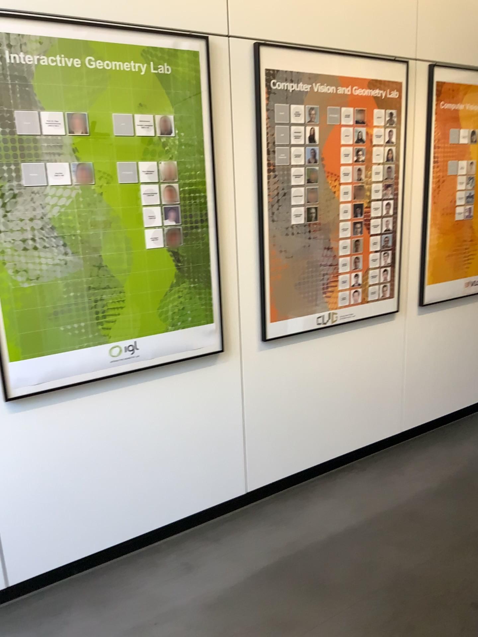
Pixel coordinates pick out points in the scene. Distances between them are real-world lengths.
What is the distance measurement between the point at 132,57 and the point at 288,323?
53.1 inches

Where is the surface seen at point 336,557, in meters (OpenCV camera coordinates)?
(0.42, 1.05, 2.27)

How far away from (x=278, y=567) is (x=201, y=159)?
173cm

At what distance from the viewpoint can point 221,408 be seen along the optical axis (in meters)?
2.49

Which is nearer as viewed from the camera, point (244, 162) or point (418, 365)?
point (244, 162)

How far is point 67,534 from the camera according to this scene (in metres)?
2.18

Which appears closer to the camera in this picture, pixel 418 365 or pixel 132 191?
pixel 132 191

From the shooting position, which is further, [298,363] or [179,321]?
[298,363]

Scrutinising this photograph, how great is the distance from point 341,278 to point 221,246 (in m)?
0.73

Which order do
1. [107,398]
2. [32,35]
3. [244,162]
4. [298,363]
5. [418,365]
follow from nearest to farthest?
1. [32,35]
2. [107,398]
3. [244,162]
4. [298,363]
5. [418,365]

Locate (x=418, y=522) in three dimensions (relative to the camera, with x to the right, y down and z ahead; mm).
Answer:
(843, 987, 2480)

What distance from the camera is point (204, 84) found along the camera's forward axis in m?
2.13

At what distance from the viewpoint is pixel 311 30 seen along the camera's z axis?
2.37 meters

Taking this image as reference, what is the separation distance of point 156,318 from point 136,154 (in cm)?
65

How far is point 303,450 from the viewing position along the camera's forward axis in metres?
2.84

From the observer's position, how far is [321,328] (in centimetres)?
274

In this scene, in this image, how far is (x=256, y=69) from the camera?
2250 millimetres

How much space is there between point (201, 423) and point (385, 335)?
123 cm

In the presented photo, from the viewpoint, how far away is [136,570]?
223cm

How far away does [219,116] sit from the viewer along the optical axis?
7.21 ft

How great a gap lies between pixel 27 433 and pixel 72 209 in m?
0.86

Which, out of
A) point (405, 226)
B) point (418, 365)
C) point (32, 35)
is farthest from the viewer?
point (418, 365)

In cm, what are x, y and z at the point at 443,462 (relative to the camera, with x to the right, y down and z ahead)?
(116, 85, 299)
